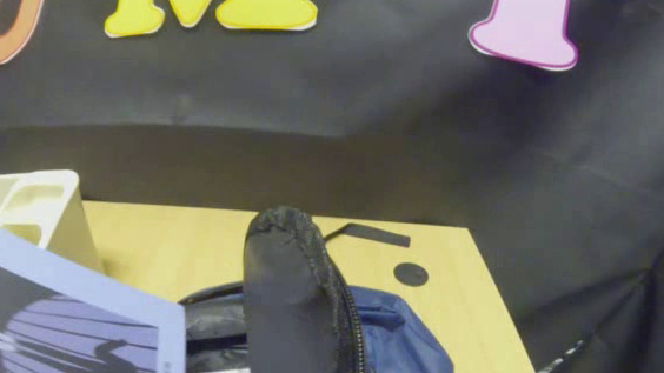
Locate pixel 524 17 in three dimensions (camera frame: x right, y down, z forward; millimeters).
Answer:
(278, -317, 497)

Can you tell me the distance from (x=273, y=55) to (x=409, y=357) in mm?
519

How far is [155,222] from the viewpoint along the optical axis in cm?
69.0

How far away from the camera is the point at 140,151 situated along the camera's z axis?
66.3cm

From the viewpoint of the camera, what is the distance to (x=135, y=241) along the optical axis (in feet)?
2.092

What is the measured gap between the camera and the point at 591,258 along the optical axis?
0.693 meters

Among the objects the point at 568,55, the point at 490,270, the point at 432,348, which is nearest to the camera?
the point at 432,348

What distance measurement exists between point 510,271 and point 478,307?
0.244 meters

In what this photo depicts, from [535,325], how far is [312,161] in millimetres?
703

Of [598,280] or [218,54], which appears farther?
[598,280]

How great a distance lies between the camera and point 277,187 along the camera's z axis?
699mm

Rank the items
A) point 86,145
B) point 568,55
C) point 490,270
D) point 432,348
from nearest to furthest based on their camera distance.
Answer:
point 432,348 < point 568,55 < point 86,145 < point 490,270

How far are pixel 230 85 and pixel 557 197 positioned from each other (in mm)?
613

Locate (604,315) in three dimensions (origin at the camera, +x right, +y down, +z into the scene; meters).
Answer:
(0.692, 0.327, 0.753)

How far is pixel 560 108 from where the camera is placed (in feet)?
1.855

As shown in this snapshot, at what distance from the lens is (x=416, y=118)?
0.606 m

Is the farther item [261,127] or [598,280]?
[598,280]

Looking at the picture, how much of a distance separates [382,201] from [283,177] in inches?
7.31

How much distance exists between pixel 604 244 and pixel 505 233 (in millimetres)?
239

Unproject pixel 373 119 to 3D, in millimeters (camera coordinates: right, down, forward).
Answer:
(65, -124, 614)

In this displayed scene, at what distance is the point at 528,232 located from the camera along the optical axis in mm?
694

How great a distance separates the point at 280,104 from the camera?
0.611 metres
